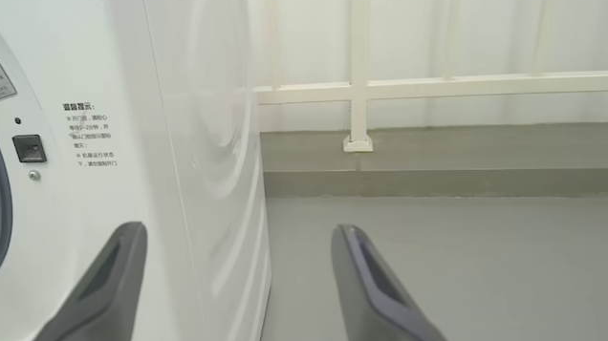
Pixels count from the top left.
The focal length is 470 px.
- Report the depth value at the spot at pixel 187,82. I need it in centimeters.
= 39.9
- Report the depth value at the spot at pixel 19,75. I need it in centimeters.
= 29.7
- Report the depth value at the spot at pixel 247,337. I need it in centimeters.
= 64.1
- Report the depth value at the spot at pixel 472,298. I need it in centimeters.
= 86.2
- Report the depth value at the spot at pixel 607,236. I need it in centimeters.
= 102.5
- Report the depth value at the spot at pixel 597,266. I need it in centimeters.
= 94.0
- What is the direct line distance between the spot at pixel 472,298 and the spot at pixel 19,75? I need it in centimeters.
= 79.8
